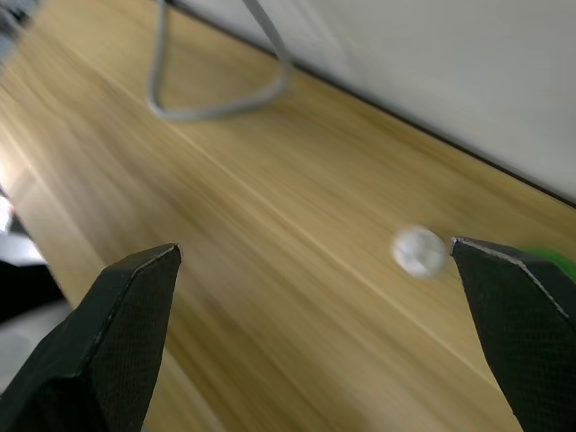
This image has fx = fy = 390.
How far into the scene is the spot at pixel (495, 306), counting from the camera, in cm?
Approx. 8.2 centimetres.
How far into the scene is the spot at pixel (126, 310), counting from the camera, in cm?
Approx. 6.9 centimetres.
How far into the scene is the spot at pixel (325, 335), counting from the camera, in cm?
Approx. 27.4 centimetres.
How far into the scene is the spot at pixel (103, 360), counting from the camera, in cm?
Approx. 6.1 centimetres.
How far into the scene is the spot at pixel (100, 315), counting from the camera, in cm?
Approx. 6.5 centimetres.
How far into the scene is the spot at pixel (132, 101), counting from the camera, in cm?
Approx. 43.2 centimetres.
